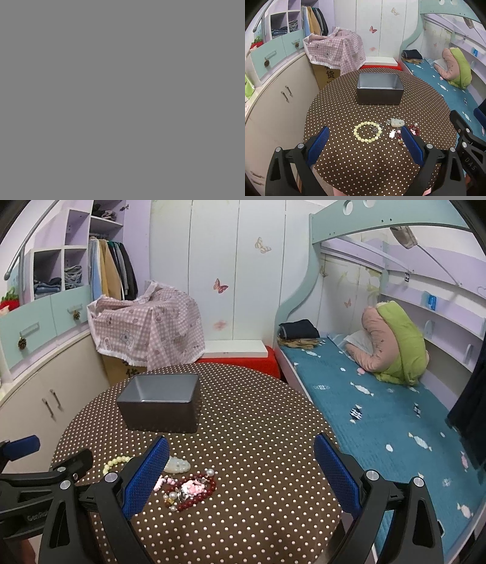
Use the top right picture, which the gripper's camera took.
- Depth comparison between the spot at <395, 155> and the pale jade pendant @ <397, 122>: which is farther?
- the pale jade pendant @ <397, 122>
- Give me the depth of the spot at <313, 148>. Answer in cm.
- 6.7 centimeters
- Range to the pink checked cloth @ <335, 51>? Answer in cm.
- 78.1 centimeters
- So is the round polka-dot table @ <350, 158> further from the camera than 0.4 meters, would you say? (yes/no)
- no
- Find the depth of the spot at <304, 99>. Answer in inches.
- 33.9 inches
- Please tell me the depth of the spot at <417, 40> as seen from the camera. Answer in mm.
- 1244 millimeters
